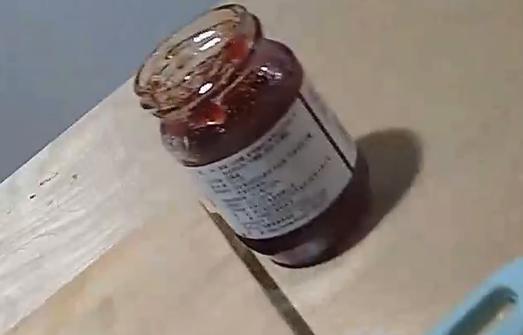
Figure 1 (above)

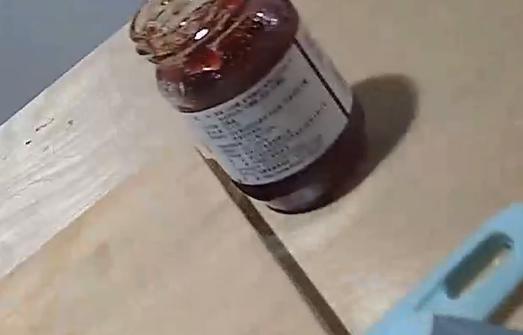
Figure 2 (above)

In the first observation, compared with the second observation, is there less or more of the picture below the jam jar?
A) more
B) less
B
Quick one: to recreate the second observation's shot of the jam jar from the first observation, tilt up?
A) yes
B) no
B
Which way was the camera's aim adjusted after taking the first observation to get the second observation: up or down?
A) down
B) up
A
